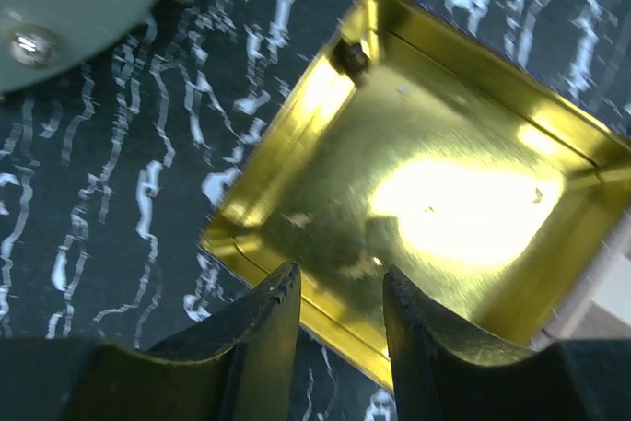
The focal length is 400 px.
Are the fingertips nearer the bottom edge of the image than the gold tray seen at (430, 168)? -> Yes.
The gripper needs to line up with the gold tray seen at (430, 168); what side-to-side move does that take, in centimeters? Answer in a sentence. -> The side offset from the fingertips to the gold tray seen at (430, 168) works out to 5.4 cm to the right.
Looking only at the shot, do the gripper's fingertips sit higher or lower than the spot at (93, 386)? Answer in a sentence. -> In the shot, the gripper's fingertips appear higher than the spot at (93, 386).
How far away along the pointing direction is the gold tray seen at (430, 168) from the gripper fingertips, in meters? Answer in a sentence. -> Along the gripper's pointing direction, the gold tray seen at (430, 168) lies ahead of the fingertips by 0.100 m.
